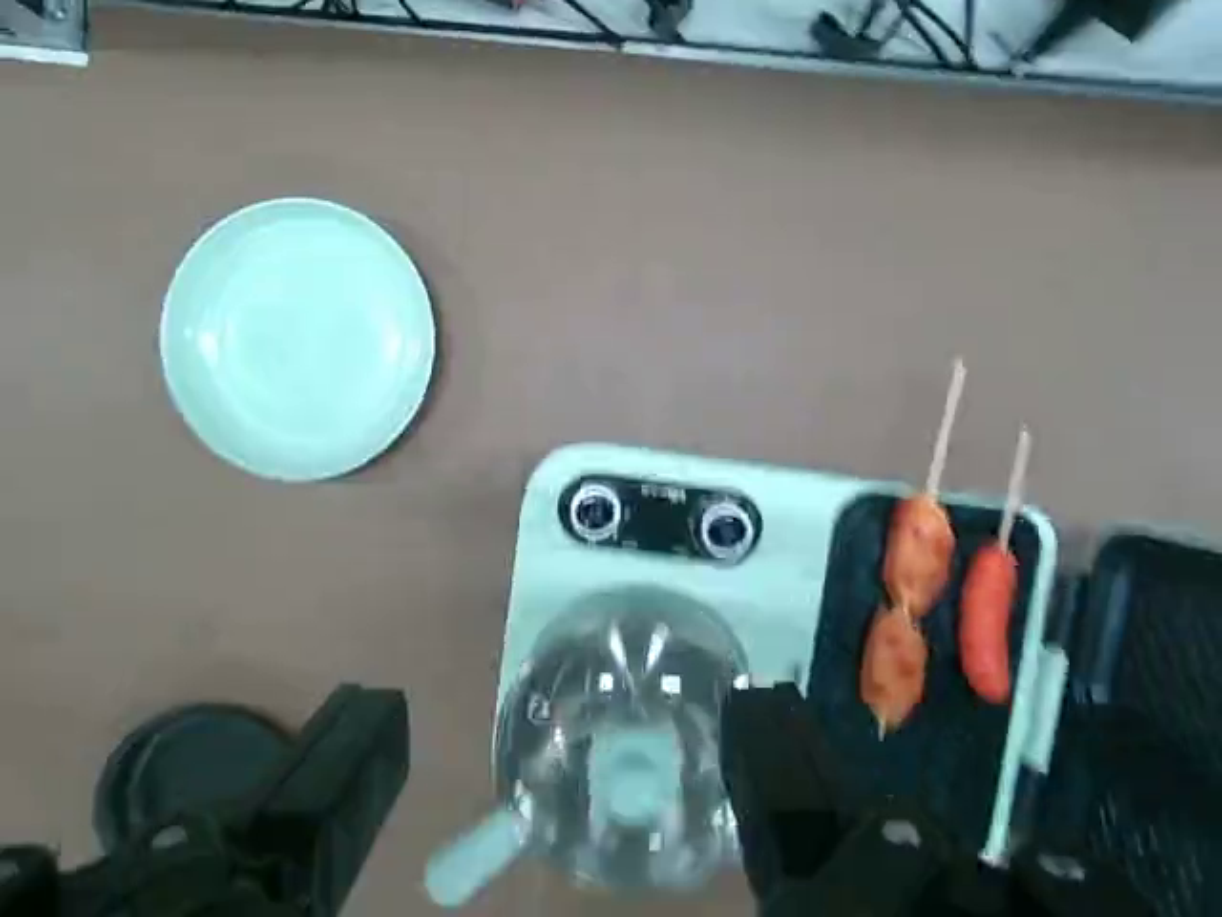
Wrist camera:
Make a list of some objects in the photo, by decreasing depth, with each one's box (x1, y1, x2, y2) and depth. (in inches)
1. mint green plate: [160, 199, 435, 481]; 21.1 in
2. mint green breakfast machine: [426, 443, 1065, 906]; 19.0 in
3. orange meat skewer: [959, 428, 1031, 705]; 17.9 in
4. orange meat skewer: [884, 359, 966, 619]; 17.8 in

